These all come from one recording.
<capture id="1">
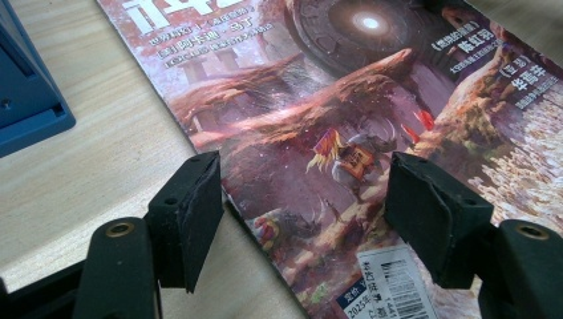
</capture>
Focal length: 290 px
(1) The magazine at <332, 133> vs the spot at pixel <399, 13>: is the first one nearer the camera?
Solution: Yes.
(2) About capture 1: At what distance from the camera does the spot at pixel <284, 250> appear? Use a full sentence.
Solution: Measured from the camera, the spot at pixel <284, 250> is 101mm away.
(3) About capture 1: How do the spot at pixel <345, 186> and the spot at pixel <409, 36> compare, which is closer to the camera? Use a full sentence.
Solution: Of the spot at pixel <345, 186> and the spot at pixel <409, 36>, the camera is closer to the spot at pixel <345, 186>.
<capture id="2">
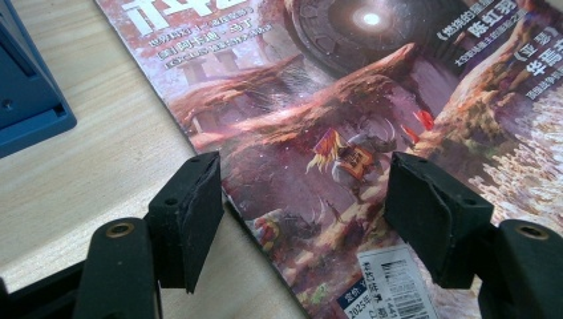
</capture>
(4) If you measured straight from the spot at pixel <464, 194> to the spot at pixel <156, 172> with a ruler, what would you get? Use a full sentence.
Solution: The distance of the spot at pixel <464, 194> from the spot at pixel <156, 172> is about 103mm.
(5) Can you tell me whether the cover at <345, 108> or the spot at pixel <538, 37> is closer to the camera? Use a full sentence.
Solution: In this photo, of the cover at <345, 108> and the spot at pixel <538, 37>, the one closer to the camera is the cover at <345, 108>.
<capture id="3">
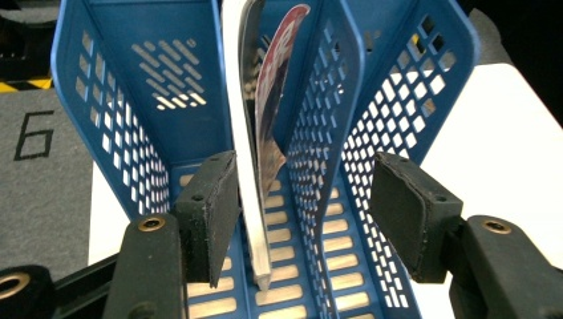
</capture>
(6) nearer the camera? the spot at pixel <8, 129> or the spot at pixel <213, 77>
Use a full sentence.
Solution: In the comparison between the spot at pixel <8, 129> and the spot at pixel <213, 77>, the closer to the camera is the spot at pixel <213, 77>.
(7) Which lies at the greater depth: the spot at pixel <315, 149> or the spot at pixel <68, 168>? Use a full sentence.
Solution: Of the spot at pixel <315, 149> and the spot at pixel <68, 168>, the more distant from the viewpoint is the spot at pixel <68, 168>.
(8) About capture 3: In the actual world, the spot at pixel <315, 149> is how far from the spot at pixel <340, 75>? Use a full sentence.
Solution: As the crow flies, the spot at pixel <315, 149> to the spot at pixel <340, 75> is 97mm.
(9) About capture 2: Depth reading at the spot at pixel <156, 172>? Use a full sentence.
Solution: The spot at pixel <156, 172> has a depth from the camera of 112mm.
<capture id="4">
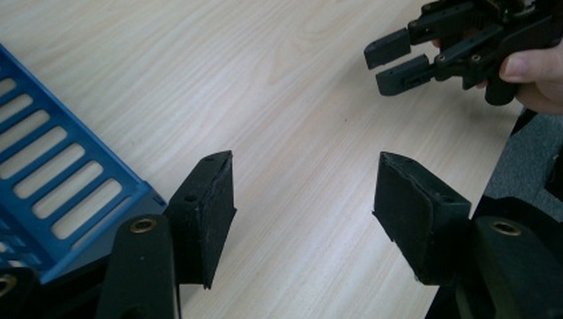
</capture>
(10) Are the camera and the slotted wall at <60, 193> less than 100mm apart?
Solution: No.
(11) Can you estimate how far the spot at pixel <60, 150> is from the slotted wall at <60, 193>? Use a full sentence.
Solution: The vector from the slotted wall at <60, 193> to the spot at pixel <60, 150> has a length of 38mm.
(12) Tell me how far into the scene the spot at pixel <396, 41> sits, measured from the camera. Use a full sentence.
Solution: Measured from the camera, the spot at pixel <396, 41> is 253mm away.
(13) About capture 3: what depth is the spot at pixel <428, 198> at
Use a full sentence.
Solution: The spot at pixel <428, 198> appears at a camera distance of 73mm.
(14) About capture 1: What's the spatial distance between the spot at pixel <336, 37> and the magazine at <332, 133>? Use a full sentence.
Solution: The distance of the spot at pixel <336, 37> from the magazine at <332, 133> is about 62mm.
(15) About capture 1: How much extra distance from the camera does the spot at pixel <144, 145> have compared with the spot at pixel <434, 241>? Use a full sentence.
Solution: The depth gap between the spot at pixel <434, 241> and the farther spot at pixel <144, 145> is 45mm.
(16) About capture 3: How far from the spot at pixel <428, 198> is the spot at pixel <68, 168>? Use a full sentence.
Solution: The vector from the spot at pixel <68, 168> to the spot at pixel <428, 198> has a length of 1257mm.
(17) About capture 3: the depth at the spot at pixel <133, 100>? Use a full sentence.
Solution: The image puts the spot at pixel <133, 100> at a depth of 266mm.
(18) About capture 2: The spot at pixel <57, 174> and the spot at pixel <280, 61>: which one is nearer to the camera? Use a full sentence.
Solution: In the depth comparison of the spot at pixel <57, 174> and the spot at pixel <280, 61>, the closer one is the spot at pixel <57, 174>.
